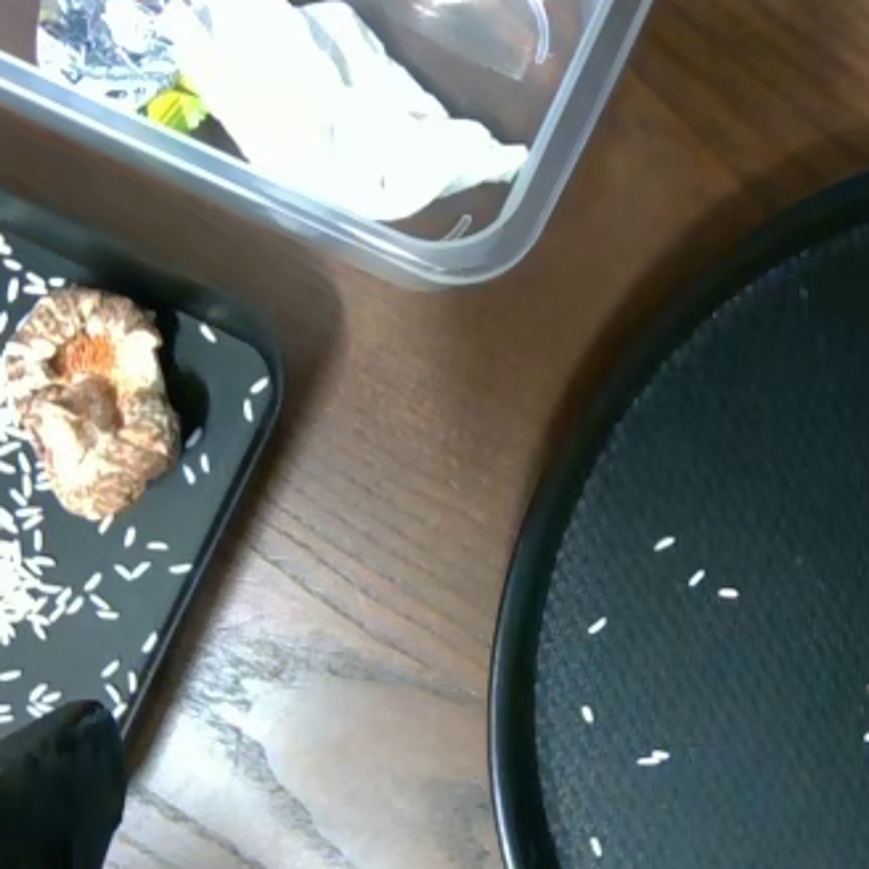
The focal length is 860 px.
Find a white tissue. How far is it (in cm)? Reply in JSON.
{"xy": [345, 133], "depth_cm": 24.5}
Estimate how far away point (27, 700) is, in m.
0.254
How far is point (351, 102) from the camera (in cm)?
24.5
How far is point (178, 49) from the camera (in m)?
0.229
